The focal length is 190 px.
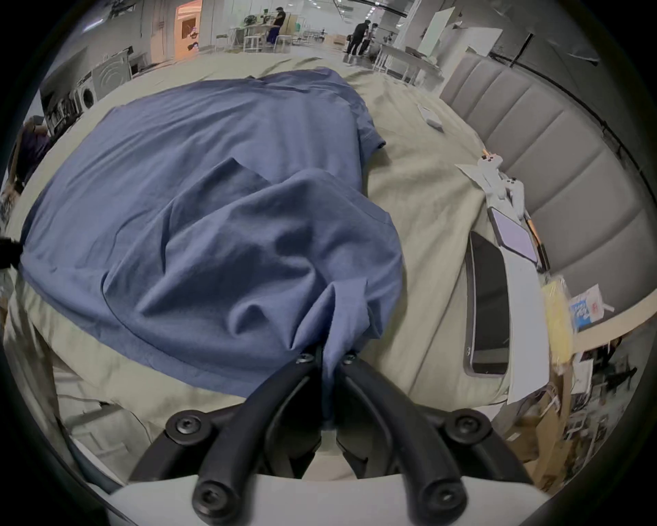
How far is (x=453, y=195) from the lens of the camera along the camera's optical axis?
0.22 m

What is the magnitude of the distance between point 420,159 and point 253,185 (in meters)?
0.23

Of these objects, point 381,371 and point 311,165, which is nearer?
point 381,371

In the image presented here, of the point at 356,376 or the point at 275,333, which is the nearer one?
the point at 356,376

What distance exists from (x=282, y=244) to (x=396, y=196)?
13.1 cm

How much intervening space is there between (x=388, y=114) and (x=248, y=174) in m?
0.31

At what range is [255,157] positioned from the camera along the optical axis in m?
0.15

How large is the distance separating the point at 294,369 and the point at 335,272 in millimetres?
67

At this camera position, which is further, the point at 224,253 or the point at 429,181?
the point at 429,181

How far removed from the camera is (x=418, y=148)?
25.2 cm

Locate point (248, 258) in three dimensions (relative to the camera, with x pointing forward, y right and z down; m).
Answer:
(0.110, -0.048, -0.003)

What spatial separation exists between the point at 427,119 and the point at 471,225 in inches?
12.28

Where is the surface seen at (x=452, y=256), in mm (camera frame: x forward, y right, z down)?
(170, 125, -7)

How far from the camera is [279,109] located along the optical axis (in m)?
0.20

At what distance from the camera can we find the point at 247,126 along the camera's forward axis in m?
0.18

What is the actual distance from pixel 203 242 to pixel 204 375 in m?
0.09

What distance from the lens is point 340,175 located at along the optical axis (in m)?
0.16

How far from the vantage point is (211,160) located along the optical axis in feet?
0.49

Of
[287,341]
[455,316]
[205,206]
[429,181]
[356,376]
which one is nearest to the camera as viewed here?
[356,376]

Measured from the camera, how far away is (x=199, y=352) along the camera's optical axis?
9.1 centimetres

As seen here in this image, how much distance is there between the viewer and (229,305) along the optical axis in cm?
10.9

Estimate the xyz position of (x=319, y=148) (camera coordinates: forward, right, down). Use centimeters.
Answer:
(17.0, -1.0, -11.3)

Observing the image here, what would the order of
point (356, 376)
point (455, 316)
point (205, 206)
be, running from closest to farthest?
point (356, 376)
point (205, 206)
point (455, 316)
